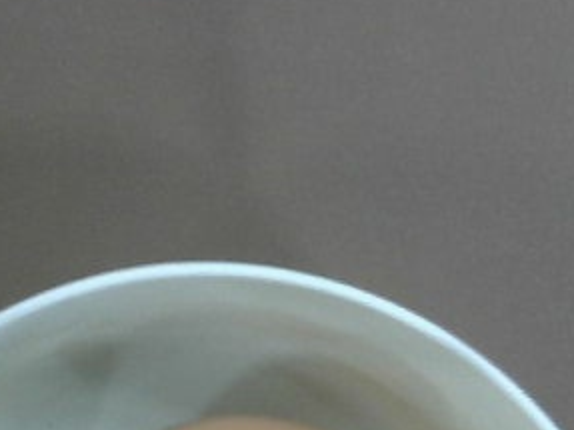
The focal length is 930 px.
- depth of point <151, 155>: 17.2 cm.
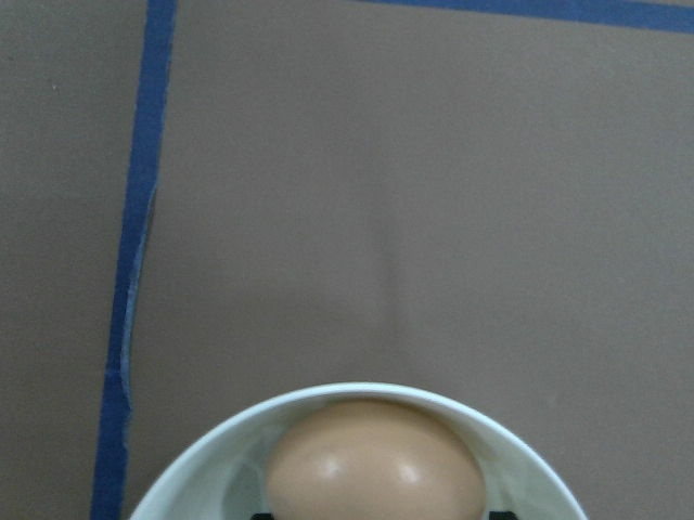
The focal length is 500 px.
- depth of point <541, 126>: 17.7 cm.
